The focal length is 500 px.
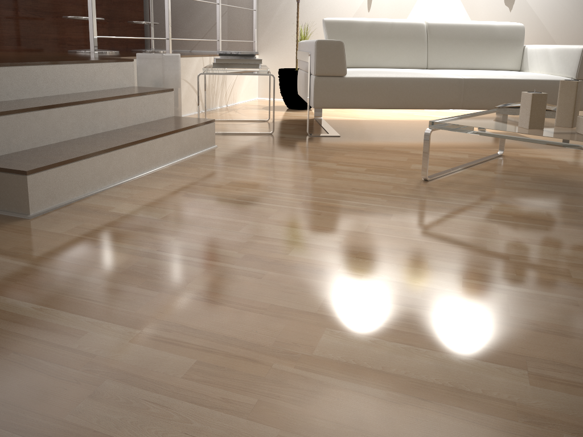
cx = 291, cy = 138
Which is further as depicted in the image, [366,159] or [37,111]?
[366,159]

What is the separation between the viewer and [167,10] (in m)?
3.48

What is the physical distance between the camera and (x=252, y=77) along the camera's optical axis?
4871mm

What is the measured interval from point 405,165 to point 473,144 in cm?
75

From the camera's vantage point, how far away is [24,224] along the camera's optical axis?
1.50 metres

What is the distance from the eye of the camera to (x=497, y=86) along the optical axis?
293 cm

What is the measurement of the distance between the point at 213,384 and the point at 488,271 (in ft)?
2.50

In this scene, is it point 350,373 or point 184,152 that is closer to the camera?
point 350,373

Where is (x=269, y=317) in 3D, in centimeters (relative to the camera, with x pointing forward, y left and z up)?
(102, 4, -36)

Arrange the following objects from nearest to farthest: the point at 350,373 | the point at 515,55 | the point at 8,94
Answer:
the point at 350,373
the point at 8,94
the point at 515,55

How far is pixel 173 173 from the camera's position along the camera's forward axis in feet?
6.95

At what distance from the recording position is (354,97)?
286cm

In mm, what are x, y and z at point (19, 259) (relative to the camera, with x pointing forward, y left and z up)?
(1258, 686, -305)

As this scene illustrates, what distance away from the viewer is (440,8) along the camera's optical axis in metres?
4.31

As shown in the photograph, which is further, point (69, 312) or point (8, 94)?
point (8, 94)

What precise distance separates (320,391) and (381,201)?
3.43 ft

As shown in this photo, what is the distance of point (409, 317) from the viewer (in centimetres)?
103

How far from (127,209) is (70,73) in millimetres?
992

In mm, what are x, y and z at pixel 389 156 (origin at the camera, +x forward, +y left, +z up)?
(2518, -496, -91)

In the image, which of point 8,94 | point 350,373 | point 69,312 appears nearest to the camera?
point 350,373

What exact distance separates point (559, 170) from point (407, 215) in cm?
108

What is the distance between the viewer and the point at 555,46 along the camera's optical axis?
3.22 metres

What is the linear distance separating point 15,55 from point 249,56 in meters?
1.36
